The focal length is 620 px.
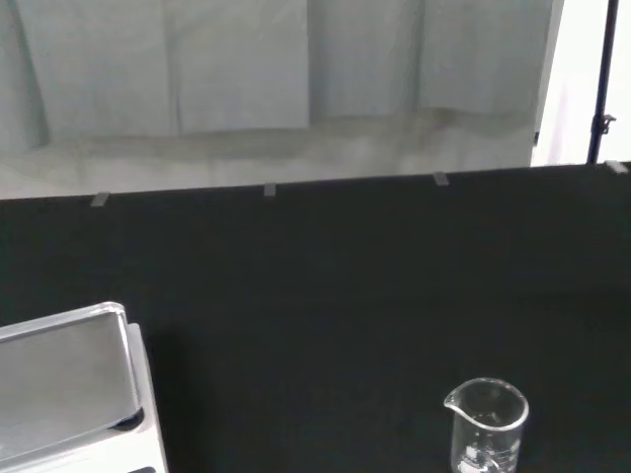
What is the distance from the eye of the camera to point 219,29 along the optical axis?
1.05 meters

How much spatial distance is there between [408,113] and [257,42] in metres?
0.33

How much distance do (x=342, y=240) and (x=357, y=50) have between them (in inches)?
17.78

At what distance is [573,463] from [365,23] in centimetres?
81.0

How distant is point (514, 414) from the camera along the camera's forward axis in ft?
1.55

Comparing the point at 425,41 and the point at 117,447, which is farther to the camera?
the point at 425,41

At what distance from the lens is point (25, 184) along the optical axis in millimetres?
1210

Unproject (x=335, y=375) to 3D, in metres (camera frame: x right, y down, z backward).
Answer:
(0.020, 0.134, -0.597)

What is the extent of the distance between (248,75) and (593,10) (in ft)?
2.12

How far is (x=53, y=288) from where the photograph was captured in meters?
0.75

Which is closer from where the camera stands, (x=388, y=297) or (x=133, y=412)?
(x=133, y=412)

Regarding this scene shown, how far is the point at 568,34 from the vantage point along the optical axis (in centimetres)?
121.0

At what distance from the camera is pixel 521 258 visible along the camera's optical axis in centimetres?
75.0

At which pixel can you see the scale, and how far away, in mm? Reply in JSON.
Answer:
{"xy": [69, 398], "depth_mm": 505}

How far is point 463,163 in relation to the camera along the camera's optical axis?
51.12 inches

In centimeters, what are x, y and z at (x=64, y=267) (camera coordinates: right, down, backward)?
(-31.4, 3.9, -78.1)

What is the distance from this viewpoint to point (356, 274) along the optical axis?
2.416 ft

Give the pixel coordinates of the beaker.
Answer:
(487,428)

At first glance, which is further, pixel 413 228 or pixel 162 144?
pixel 162 144
